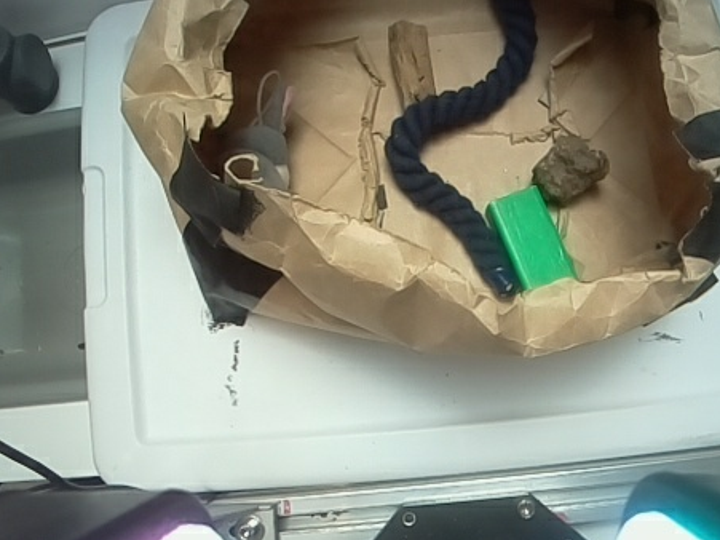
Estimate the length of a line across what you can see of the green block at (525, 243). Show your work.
True span ≈ 2.9 cm
Endpoints: (507, 252), (556, 229)
Span in the image = √((556 − 507)² + (252 − 229)²) = 54 px
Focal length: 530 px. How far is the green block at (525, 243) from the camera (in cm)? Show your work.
Depth = focal length × true span / span in the image = 530 × 2.9 / 54 = 28.5 cm
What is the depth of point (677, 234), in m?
0.281
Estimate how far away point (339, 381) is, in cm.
29.0
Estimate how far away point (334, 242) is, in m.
0.186
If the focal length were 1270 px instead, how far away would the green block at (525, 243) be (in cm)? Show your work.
Depth = focal length × true span / span in the image = 1270 × 2.9 / 54 = 68.2 cm
